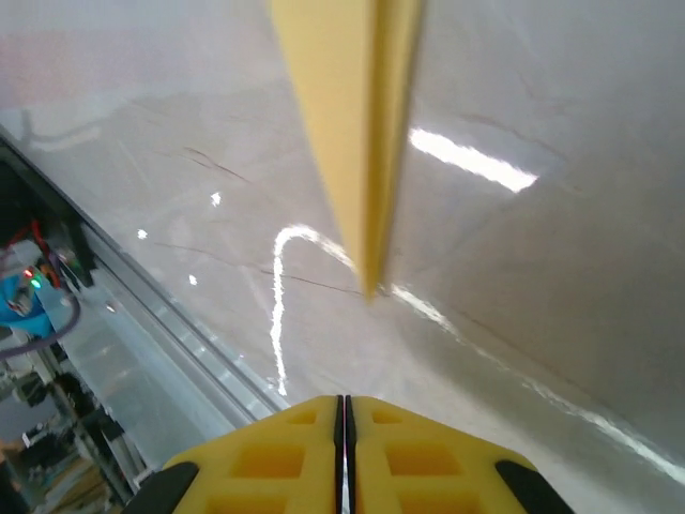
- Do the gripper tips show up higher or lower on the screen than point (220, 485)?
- higher
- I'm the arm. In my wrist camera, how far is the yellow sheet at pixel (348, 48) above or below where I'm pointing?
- up by 7.3 cm
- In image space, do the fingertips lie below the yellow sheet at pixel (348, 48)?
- yes
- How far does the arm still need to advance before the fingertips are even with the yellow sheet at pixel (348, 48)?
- 1.7 cm
